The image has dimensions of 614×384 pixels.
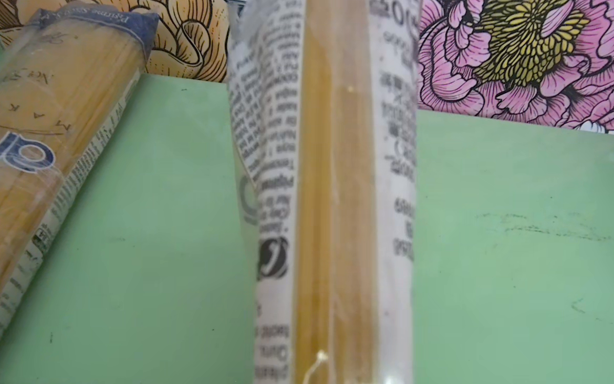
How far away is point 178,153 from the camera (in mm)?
218

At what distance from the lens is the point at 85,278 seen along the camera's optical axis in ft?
0.54

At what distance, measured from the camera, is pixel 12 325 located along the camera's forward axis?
0.15 m

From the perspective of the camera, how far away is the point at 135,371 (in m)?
0.14

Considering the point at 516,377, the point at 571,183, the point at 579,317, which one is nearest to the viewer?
the point at 516,377

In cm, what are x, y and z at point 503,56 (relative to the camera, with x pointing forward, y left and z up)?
(32.7, -18.3, 11.6)

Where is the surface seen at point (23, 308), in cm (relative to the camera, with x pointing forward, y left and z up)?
(15.5, 11.9, -4.7)

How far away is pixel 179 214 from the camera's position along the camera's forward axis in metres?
0.19

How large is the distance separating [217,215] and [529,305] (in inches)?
6.55

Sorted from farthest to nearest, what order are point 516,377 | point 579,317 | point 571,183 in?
point 571,183, point 579,317, point 516,377

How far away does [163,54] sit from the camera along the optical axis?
14.16 inches

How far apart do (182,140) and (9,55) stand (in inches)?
3.90

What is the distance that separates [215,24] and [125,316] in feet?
0.85

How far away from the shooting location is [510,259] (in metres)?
0.18

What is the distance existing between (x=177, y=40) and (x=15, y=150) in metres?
0.21

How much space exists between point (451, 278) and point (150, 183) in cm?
16.8

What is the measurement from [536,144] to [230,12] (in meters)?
0.27

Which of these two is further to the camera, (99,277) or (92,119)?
(92,119)

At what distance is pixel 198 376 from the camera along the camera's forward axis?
13.9 cm

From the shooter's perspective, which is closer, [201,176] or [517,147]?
[201,176]

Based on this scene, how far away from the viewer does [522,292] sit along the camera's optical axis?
0.565 feet

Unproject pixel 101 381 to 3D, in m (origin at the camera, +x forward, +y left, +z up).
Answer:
(0.138, 0.079, -0.069)
